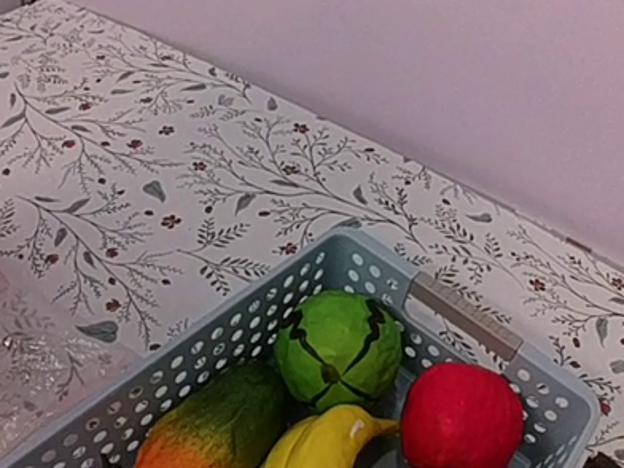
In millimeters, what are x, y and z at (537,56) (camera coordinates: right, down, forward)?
(202, -160, 442)

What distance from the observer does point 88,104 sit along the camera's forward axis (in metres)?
0.591

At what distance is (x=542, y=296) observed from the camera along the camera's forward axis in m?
0.443

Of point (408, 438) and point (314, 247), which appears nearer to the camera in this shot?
point (408, 438)

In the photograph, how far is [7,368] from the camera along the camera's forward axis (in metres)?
0.345

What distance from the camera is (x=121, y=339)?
0.377m

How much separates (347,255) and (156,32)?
1.743 ft

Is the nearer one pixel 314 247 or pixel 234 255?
pixel 314 247

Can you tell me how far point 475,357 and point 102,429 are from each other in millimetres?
224

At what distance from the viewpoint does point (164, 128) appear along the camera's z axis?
22.25 inches

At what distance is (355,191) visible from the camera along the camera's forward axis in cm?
51.9

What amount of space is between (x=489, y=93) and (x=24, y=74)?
0.578m

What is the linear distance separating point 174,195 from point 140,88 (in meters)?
0.208

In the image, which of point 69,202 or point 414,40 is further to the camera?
point 414,40

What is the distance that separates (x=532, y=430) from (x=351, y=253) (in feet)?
0.555

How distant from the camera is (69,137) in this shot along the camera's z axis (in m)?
0.542

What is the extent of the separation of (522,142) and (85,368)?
17.15 inches

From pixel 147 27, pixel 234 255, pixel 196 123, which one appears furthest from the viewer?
pixel 147 27

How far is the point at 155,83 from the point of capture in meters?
0.633

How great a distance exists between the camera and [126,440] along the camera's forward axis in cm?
28.4

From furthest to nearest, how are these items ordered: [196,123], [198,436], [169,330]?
[196,123]
[169,330]
[198,436]

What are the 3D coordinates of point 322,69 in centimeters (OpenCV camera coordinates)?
(1.1, -18.5, 59.3)

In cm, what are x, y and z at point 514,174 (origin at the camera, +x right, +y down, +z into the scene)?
(20.6, -6.0, 52.4)
